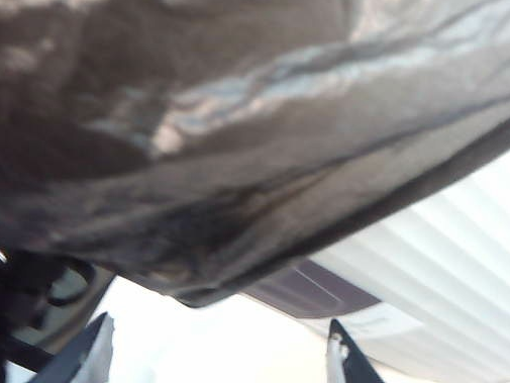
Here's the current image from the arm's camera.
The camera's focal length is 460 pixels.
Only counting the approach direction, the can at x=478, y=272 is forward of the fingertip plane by 4.6 centimetres.
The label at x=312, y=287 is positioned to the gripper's right.
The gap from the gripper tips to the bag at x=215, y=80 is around 5.4 centimetres.
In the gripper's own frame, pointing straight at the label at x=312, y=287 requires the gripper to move down.
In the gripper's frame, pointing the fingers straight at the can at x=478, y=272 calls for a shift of 7.9 centimetres right and 3.5 centimetres down.
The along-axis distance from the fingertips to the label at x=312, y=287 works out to 4.3 centimetres.
